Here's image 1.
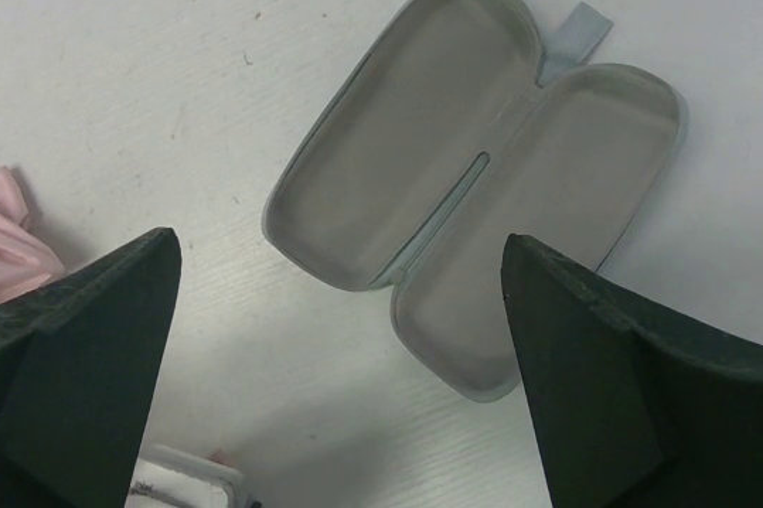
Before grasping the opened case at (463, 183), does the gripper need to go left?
no

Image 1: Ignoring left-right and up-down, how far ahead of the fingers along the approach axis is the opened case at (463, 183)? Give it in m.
0.128 meters

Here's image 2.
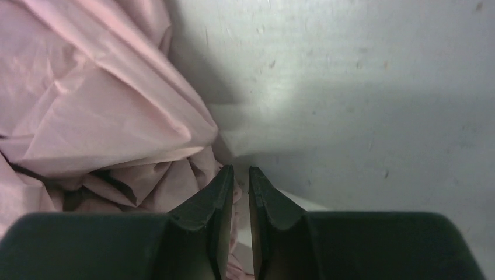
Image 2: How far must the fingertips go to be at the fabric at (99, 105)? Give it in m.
0.080 meters

